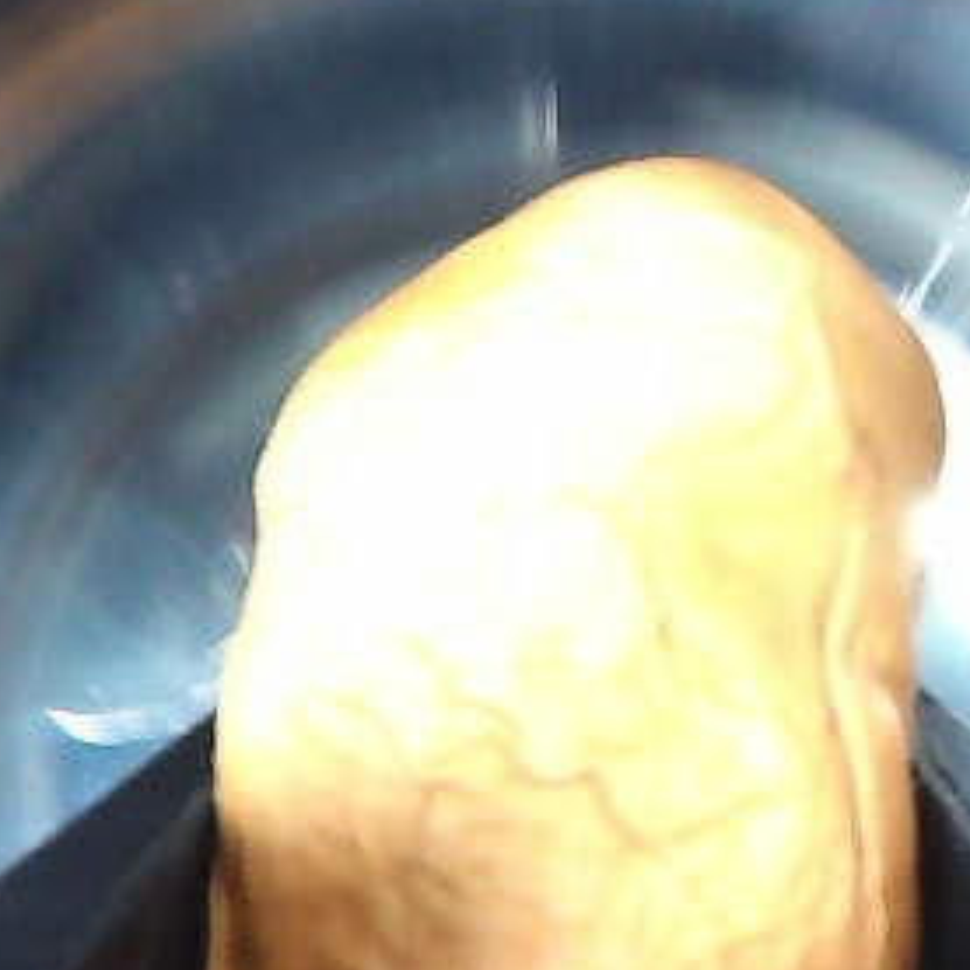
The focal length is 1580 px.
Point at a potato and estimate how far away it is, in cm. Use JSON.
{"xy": [569, 863], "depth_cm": 9.0}
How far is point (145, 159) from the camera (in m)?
0.17
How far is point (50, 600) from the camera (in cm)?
17.6
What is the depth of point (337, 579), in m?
0.10
